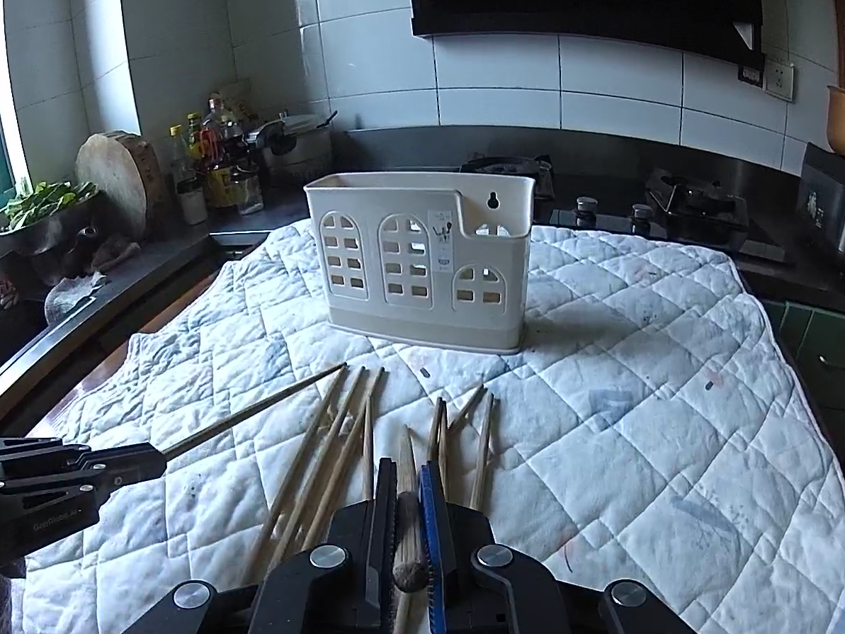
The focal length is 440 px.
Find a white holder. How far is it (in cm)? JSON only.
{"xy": [425, 257], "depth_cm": 34.1}
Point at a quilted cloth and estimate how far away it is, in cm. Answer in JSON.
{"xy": [661, 449], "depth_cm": 26.5}
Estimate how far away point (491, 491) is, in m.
0.259
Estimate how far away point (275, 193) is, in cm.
102.5
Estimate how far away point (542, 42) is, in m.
0.822
